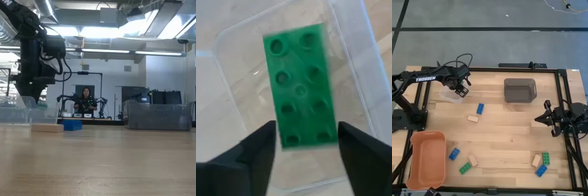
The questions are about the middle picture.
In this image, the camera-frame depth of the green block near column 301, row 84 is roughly 97 millimetres.
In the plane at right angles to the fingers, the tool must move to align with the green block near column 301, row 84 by 5 millimetres left and 30 millimetres up.
